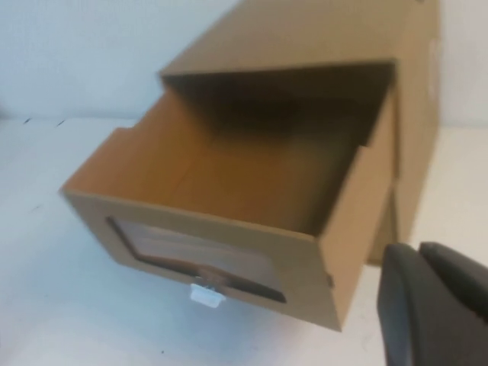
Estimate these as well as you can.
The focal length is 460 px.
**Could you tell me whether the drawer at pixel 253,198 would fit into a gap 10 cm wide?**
No

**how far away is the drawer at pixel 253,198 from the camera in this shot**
~54.7 cm

